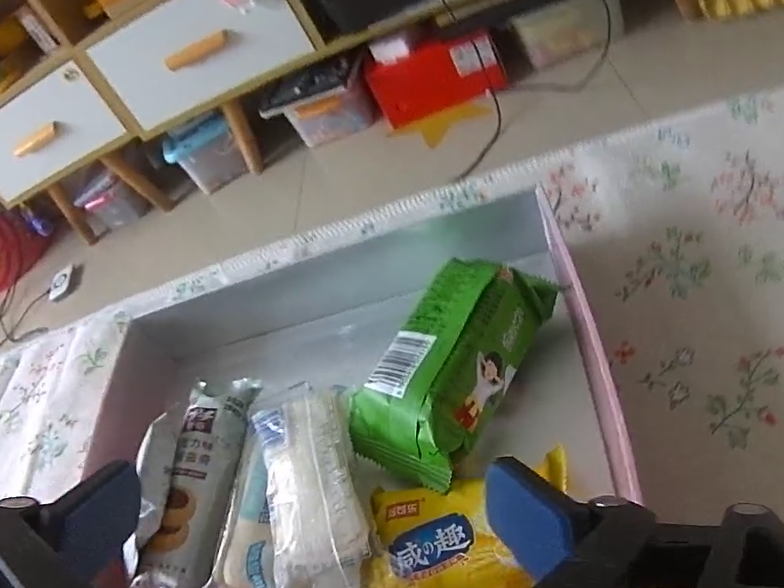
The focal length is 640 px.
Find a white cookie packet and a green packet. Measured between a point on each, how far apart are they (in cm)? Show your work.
White cookie packet: pixel (190, 452), depth ~ 29.9 cm
Green packet: pixel (455, 366), depth ~ 24.7 cm
Difference in the image plane ~ 12.4 cm
Depth difference = 29.9 - 24.7 = 5.2 cm
Distance = sqrt(difference in the image plane**2 + depth difference**2) = sqrt(12.4**2 + 5.2**2) = 13.4 cm
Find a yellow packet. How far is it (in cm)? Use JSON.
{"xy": [442, 559], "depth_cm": 21.7}
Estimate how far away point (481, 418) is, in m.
0.250
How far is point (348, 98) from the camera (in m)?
1.081
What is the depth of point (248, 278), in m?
0.354
